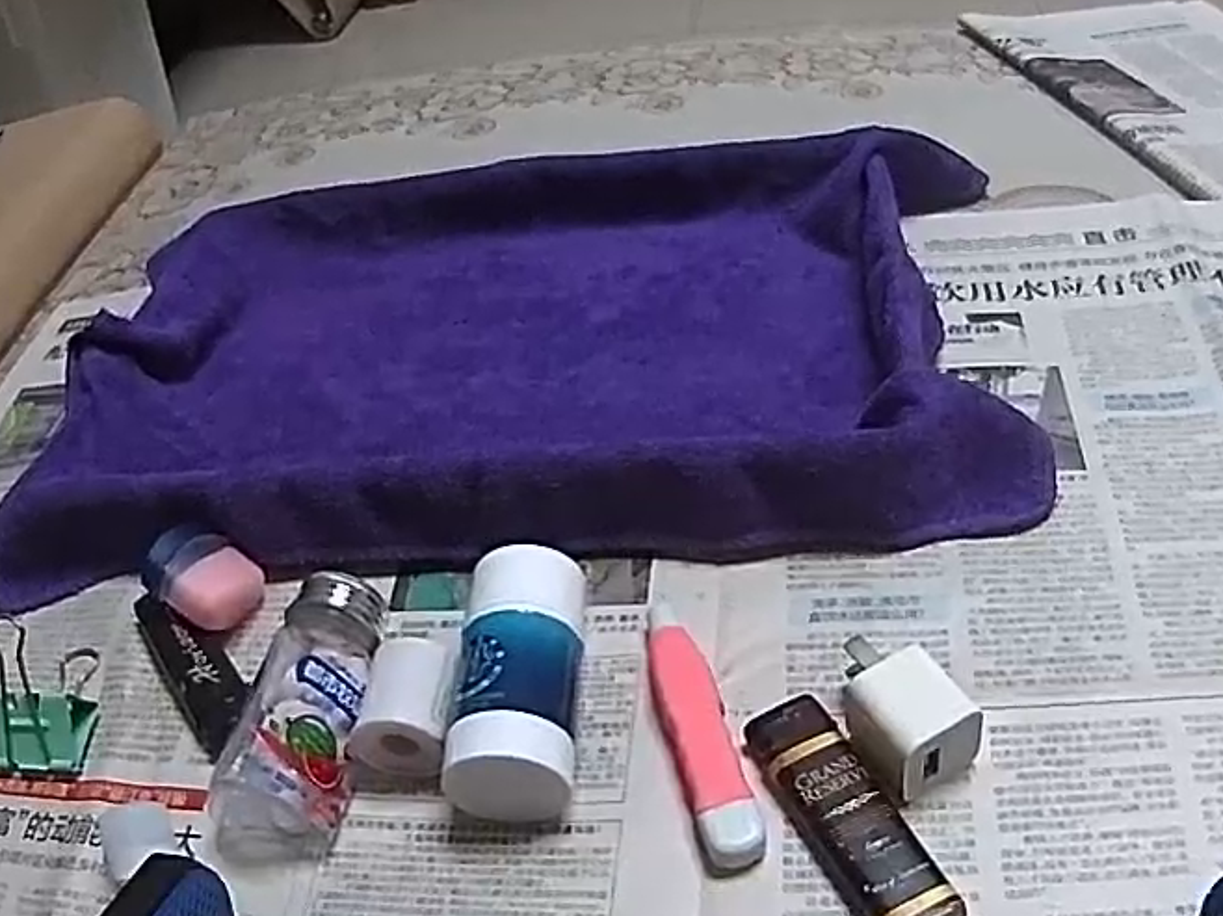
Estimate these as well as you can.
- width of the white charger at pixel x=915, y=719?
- 3.1 cm
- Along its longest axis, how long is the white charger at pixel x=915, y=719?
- 5.0 cm
